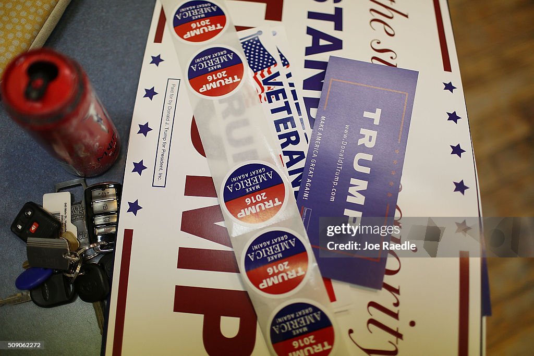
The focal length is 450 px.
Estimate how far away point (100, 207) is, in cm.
45.4
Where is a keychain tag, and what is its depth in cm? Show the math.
Position in the image: (60, 209)
Edge pixels: (50, 193), (74, 235)
Apparent size = √((74 - 50)² + (235 - 193)²) = 48 px
Real size ≈ 5.0 cm
Distance = focal length × real size / apparent size = 450 × 5.0 / 48 = 46.9 cm
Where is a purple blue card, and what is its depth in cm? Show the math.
Position in the image: (356, 162)
Edge pixels: (341, 279), (369, 63)
Apparent size = √((369 - 341)² + (279 - 63)²) = 218 px
Real size ≈ 22.5 cm
Distance = focal length × real size / apparent size = 450 × 22.5 / 218 = 46.4 cm
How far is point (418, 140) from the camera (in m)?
0.475
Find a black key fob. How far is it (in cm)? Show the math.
Position in the image: (102, 214)
Edge pixels: (102, 252), (103, 183)
Apparent size = √((103 - 102)² + (252 - 183)²) = 69 px
Real size ≈ 7.0 cm
Distance = focal length × real size / apparent size = 450 × 7.0 / 69 = 45.7 cm
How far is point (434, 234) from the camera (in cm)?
45.6
